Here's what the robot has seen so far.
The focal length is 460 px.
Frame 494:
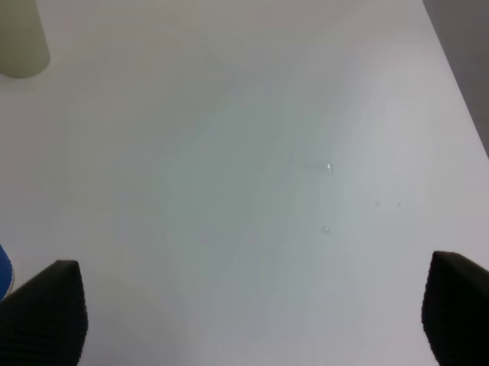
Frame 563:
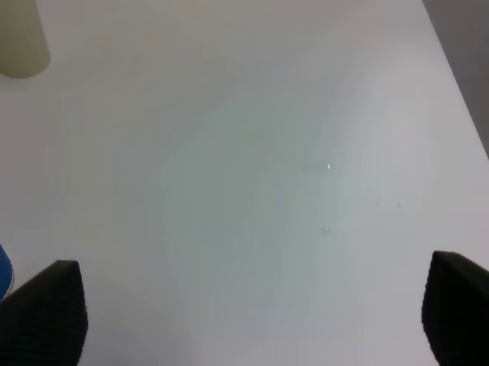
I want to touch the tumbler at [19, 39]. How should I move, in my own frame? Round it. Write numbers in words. left: eight inches, up: one inch, forward: fourteen inches
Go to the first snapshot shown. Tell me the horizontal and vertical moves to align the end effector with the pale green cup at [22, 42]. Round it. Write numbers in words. left: eight inches, up: one inch
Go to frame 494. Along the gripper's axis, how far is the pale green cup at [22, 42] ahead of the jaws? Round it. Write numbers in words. fourteen inches
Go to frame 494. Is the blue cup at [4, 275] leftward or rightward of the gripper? left
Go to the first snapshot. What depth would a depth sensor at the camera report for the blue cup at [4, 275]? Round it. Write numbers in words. thirteen inches
